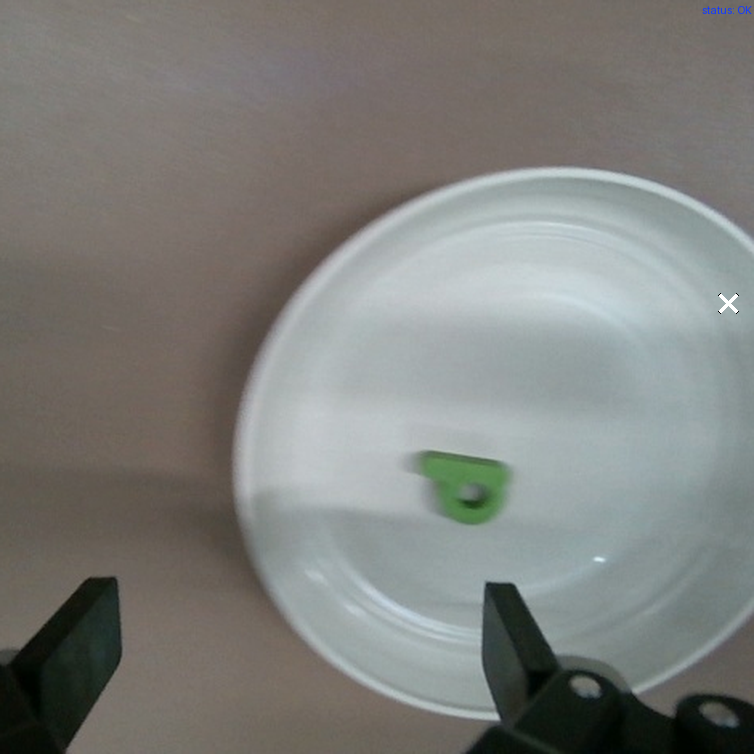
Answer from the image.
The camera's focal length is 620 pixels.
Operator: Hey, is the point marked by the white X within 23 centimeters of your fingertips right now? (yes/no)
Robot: Yes
